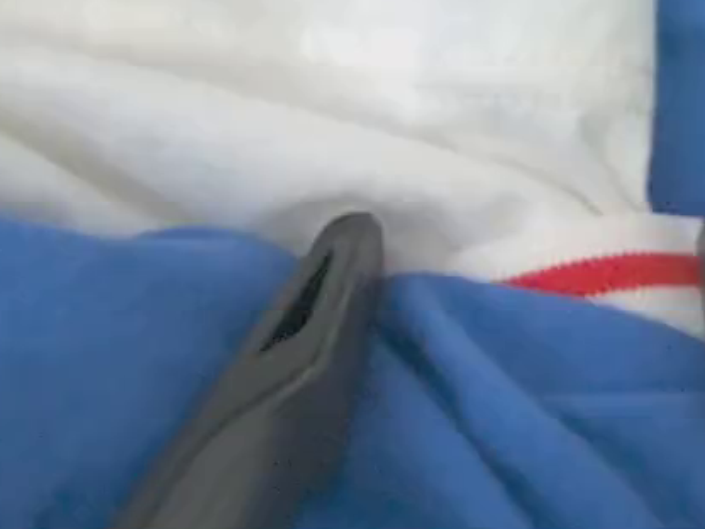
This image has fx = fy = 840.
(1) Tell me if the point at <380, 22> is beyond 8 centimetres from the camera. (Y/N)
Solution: Y
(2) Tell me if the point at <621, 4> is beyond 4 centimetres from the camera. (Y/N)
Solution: Y
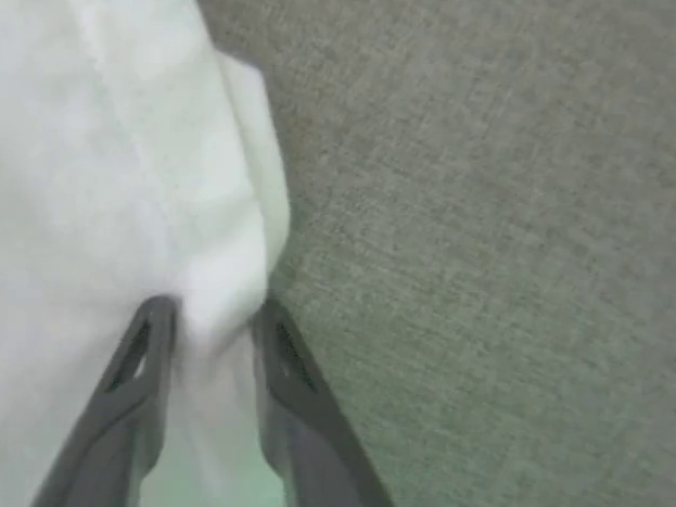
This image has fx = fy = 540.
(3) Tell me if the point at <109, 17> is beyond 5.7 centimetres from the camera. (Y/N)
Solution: Y
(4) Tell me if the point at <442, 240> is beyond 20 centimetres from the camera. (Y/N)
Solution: N
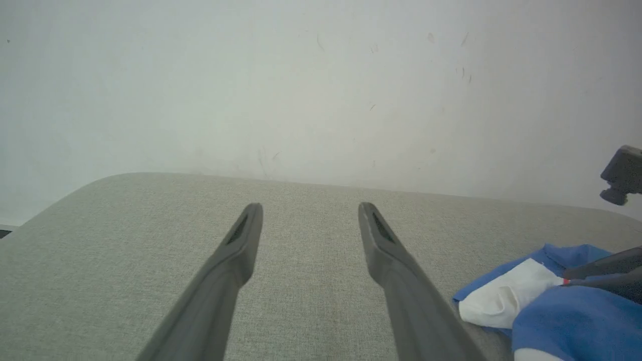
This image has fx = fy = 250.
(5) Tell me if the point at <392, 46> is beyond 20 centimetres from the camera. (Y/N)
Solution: Y
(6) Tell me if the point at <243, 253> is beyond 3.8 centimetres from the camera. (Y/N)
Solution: Y
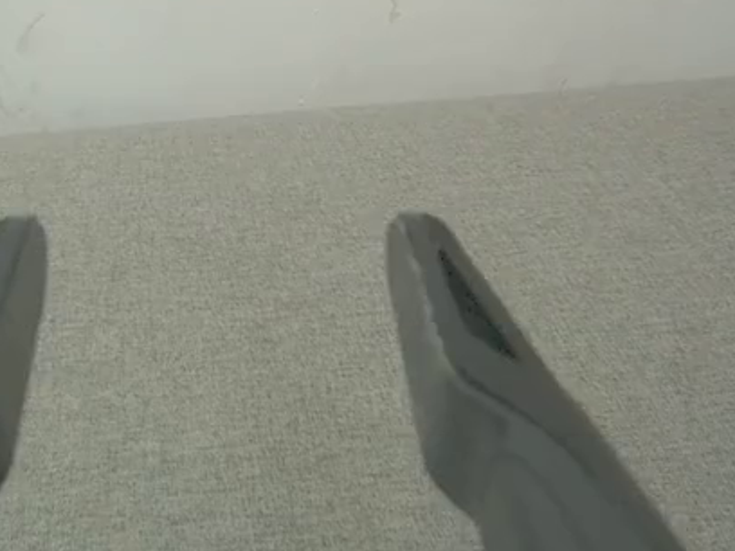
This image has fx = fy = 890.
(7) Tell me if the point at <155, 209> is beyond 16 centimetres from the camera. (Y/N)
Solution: Y
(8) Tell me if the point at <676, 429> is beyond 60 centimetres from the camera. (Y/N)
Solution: N
